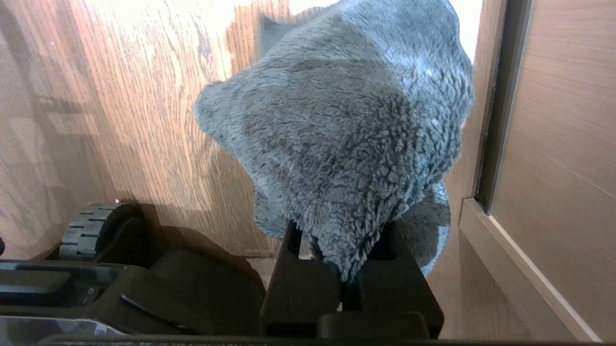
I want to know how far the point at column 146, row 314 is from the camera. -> around 34 cm
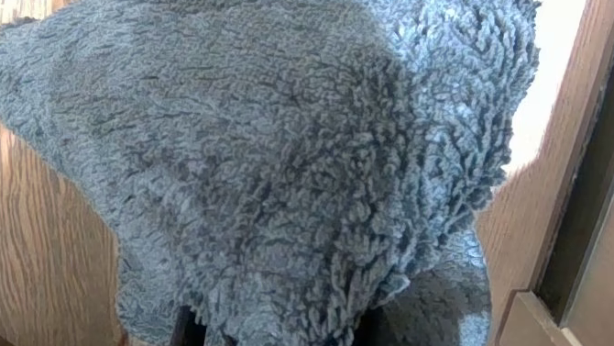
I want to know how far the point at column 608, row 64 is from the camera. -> around 45 cm
